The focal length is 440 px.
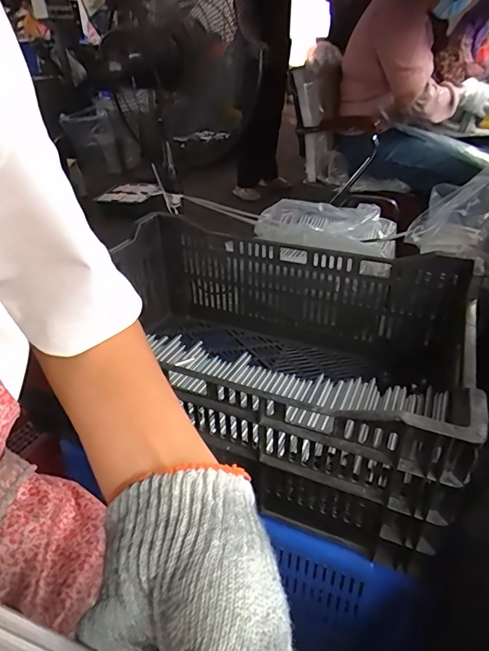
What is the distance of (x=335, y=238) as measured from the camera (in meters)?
1.098

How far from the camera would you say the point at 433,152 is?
150.5cm

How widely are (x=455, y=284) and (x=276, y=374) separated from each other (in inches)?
12.92

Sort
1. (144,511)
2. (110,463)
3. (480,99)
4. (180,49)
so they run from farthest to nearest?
(480,99), (180,49), (110,463), (144,511)

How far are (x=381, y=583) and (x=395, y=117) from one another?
60.67 inches

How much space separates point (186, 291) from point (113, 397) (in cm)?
71.3

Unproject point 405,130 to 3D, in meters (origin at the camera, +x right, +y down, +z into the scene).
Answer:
(0.574, -0.695, 1.560)

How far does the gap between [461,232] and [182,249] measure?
2.350 ft

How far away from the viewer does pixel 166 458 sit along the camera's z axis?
8.21 inches

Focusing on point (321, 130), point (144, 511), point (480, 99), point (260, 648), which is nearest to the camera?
point (260, 648)

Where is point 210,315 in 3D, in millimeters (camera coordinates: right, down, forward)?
(-74, -23, 945)

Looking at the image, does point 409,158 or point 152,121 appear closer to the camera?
point 152,121

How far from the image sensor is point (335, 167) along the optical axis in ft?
5.262

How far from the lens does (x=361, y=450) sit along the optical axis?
44.1 centimetres

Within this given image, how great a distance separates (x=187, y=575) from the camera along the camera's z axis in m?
0.152

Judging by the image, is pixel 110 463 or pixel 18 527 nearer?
pixel 110 463

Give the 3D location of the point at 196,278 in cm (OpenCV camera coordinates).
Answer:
(-9.9, -9.8, 91.3)

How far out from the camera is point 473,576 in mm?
768

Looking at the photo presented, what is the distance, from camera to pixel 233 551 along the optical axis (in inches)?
6.26

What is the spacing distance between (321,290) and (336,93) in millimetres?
1102

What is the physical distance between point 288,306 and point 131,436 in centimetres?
67.4

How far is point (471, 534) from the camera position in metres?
0.808

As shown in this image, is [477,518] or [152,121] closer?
[477,518]
